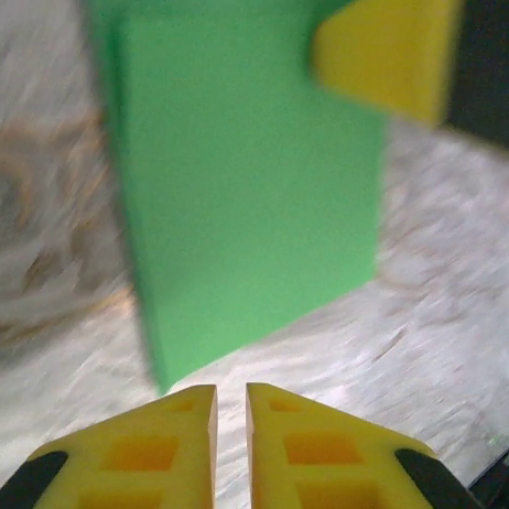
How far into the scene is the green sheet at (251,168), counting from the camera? 0.119 m
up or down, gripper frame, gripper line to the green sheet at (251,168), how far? 0.040 m up
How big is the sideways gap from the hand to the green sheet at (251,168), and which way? 0.006 m to the right
